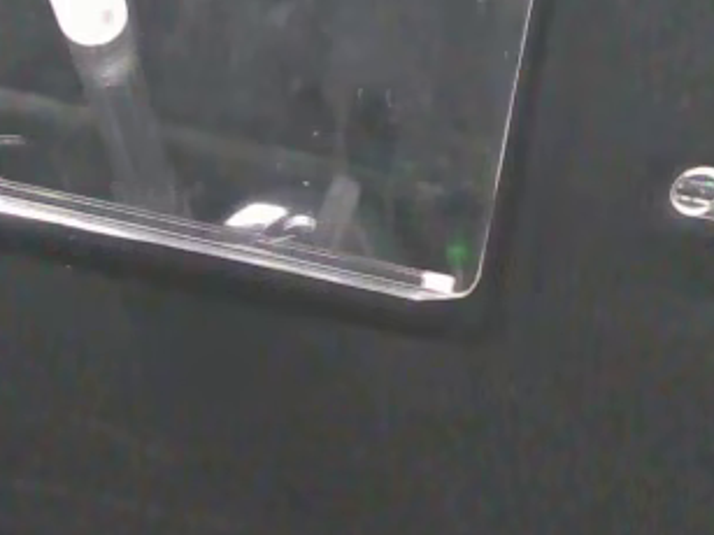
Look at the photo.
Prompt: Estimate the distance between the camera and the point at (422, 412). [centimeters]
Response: around 31 cm

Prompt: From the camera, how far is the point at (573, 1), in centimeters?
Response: around 34 cm

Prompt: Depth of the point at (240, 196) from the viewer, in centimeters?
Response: around 32 cm

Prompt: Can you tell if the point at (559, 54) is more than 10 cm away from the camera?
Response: yes

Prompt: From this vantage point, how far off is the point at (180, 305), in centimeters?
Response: around 31 cm

